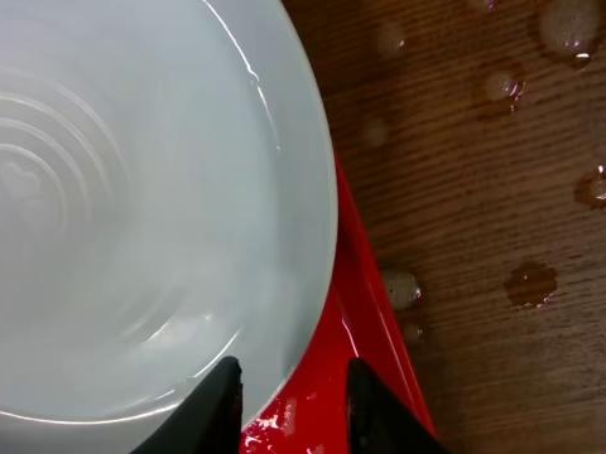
Input: What is the distance between the camera and the surface at (432, 401)?
Output: 14.0 centimeters
Input: Depth of the surface at (564, 281) from the viewer?
Output: 13.0 centimeters
Input: Where along the depth axis is the surface at (212, 125), counting from the camera?
Output: 11.6 centimeters
Input: Next: depth of the surface at (559, 404) minus depth of the surface at (219, 102).
Output: 2.3 centimeters
Input: Looking at this photo, what's the depth of the surface at (379, 333)?
Output: 12.9 centimeters
